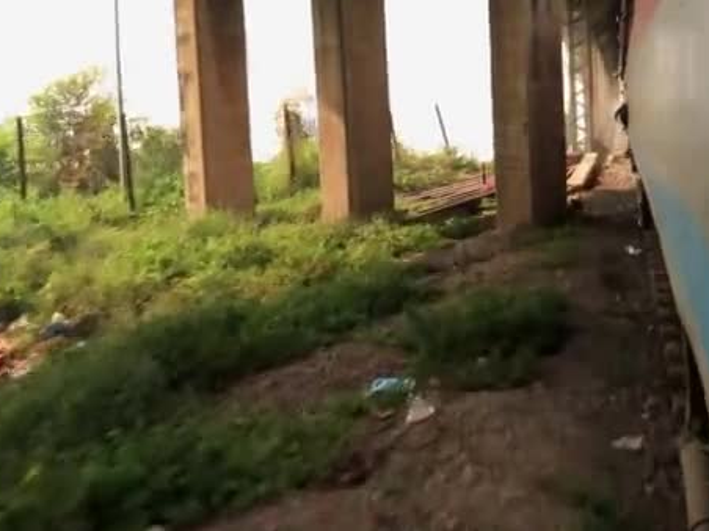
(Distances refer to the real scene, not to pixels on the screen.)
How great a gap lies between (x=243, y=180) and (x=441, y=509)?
35.9ft

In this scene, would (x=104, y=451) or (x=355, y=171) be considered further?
(x=355, y=171)

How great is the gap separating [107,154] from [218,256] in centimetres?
1097

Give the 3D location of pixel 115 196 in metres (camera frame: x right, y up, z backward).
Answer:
(-3.74, 1.08, -19.26)

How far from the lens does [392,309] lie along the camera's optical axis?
892 cm

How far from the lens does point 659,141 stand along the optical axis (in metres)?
4.92

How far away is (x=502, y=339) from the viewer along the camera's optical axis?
23.0ft

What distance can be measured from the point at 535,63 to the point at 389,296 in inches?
170

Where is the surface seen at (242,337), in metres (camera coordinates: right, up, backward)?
(-0.73, -0.47, -8.05)

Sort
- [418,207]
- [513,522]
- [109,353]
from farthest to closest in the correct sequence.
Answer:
1. [418,207]
2. [109,353]
3. [513,522]

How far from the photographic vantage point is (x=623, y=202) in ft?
50.2

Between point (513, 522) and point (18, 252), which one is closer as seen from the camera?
point (513, 522)

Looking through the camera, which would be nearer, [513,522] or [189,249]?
[513,522]

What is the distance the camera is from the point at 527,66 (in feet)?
40.6

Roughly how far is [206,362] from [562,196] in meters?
6.06

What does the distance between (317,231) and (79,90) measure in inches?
445

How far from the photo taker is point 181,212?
17.4 meters

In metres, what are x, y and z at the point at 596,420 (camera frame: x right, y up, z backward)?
(1.15, -0.74, -5.86)

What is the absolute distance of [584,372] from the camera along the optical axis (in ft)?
21.6

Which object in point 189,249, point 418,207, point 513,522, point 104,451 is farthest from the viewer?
point 418,207

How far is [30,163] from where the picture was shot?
73.4 feet

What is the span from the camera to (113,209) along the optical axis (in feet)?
58.5

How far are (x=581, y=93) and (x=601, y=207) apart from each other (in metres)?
23.6
